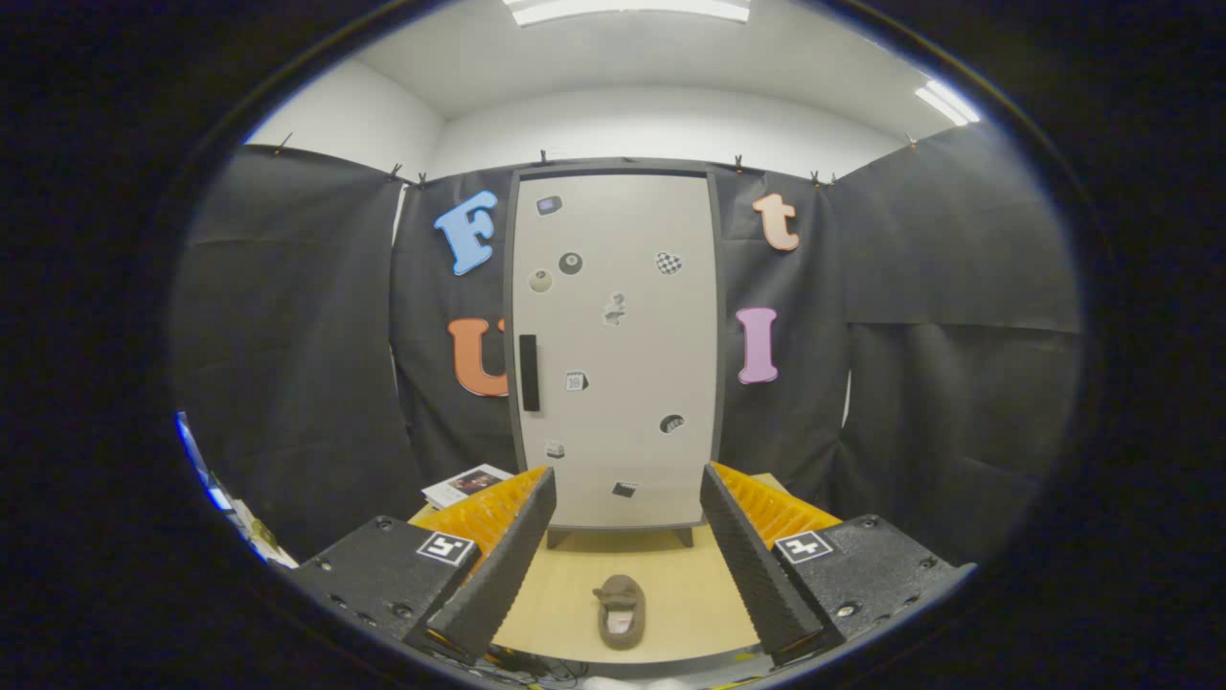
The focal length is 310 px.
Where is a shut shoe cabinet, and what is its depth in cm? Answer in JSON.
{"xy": [618, 355], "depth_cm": 52.5}
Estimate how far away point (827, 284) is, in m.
1.07
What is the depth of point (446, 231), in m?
1.00
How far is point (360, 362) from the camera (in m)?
0.84
